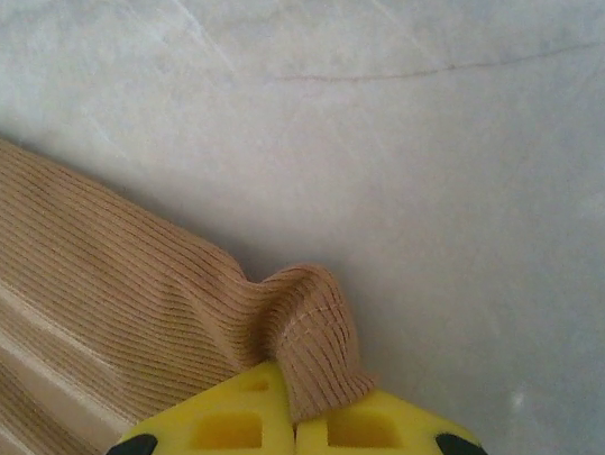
- Estimate the distance from the camera to the spot at (346, 190). Answer in a sentence.
- From where the picture was taken, the spot at (346, 190) is about 3.3 inches away.
- Give me the range from the camera to the spot at (503, 428). Answer in a sentence.
- Seen from the camera, the spot at (503, 428) lies at a depth of 3.4 inches.
- If I'm looking through this camera, how far away is the spot at (482, 245)? Tell me briefly.
- The spot at (482, 245) is at a depth of 3.1 inches.
- between the spot at (471, 24) and the spot at (193, 280) which is further from camera
Answer in a sentence.
- Of the spot at (471, 24) and the spot at (193, 280), the one sitting further away is the spot at (193, 280).
- Is the spot at (590, 271) more than 7 inches from where the picture was taken?
- no
